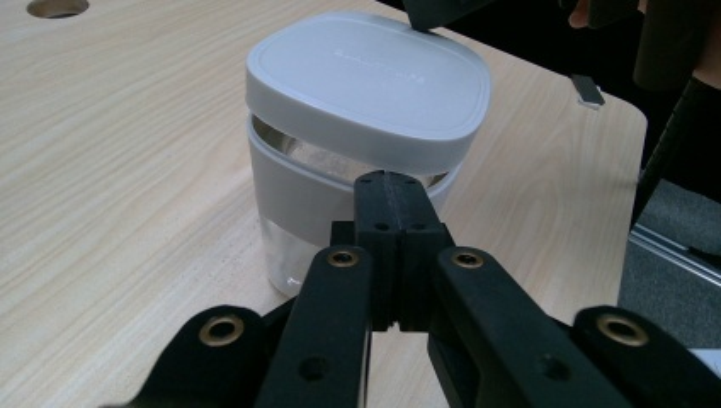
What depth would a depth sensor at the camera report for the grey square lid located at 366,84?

From the viewpoint of this photo, the grey square lid located at 366,84 is 0.130 metres away.

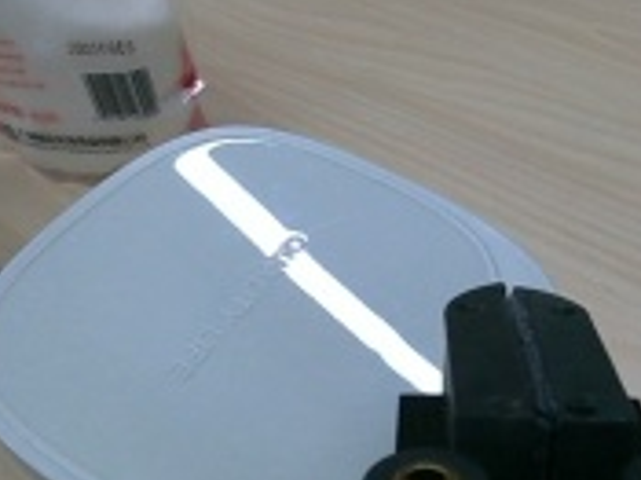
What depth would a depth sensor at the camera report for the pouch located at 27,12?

From the viewpoint of this photo, the pouch located at 27,12 is 0.310 metres away.

